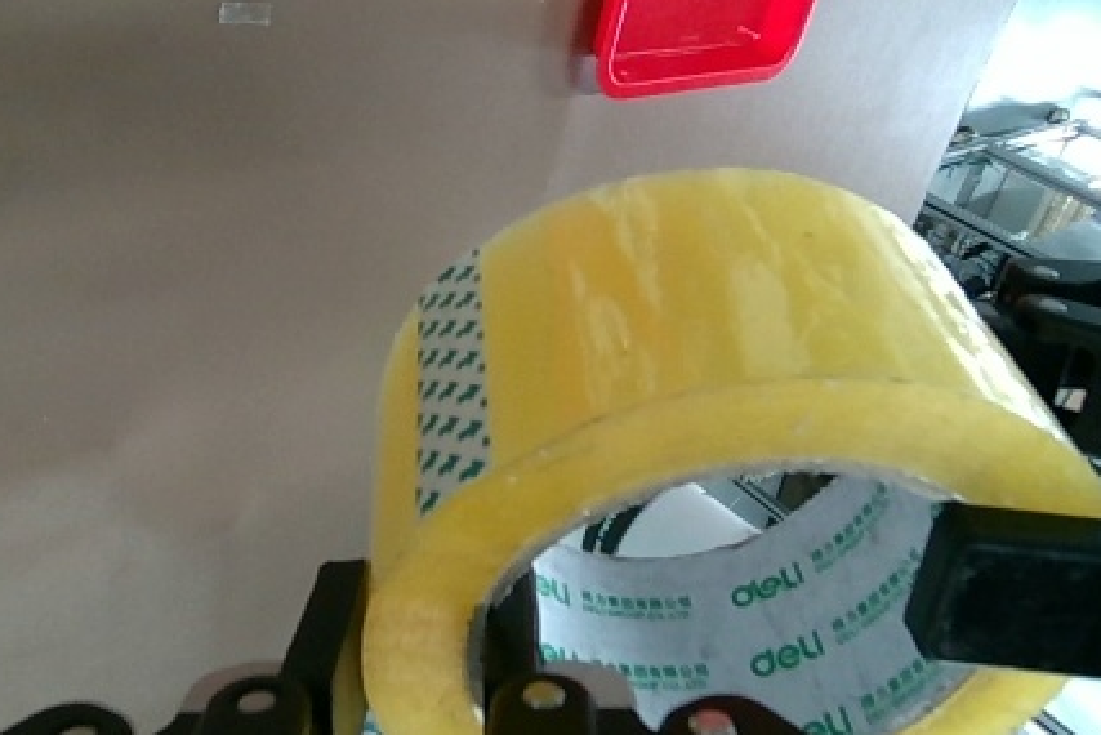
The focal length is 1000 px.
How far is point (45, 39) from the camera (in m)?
0.50
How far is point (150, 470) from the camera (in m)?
0.69
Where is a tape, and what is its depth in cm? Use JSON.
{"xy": [669, 331], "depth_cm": 12.5}
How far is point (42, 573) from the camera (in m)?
0.67
